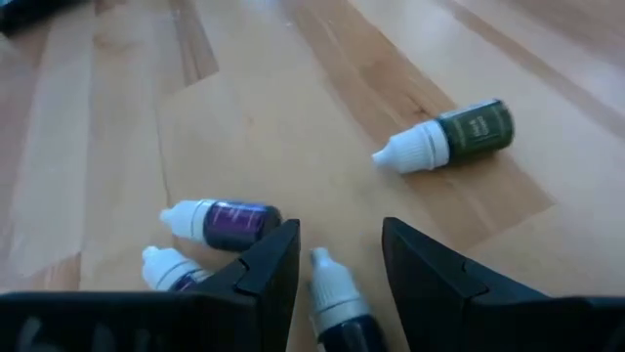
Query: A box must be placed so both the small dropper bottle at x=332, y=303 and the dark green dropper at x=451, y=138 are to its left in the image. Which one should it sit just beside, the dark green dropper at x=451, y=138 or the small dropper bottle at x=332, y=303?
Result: the dark green dropper
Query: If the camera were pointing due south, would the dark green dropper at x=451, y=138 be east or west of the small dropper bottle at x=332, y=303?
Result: west
